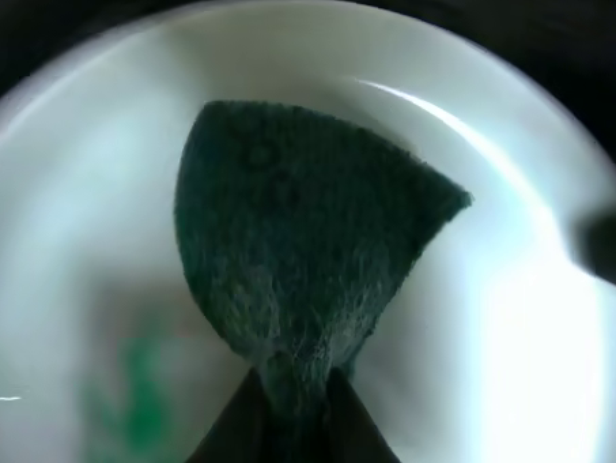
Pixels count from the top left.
Question: Determine the distance from the dark green scouring sponge at (x=298, y=248) to the point at (x=555, y=273). I need it in centimetres.
Answer: 9.5 centimetres

Question: Say the depth of the dark green scouring sponge at (x=298, y=248). I need it in centimetres.
Answer: 7.8 centimetres

Question: Distance of the point at (x=560, y=218) from the lens? I need it in centimetres.
Answer: 13.3 centimetres

Question: How far does the camera sit from the point at (x=422, y=98)? I need it in centimetres.
Answer: 12.7 centimetres

Question: Tell me the distance from the viewpoint to the point at (x=332, y=72). I need it in centimetres.
Answer: 12.3 centimetres

Question: Judging from the image, how far is the point at (x=316, y=260) from the point at (x=560, y=218)? I need it in centimetres.
Answer: 9.3 centimetres

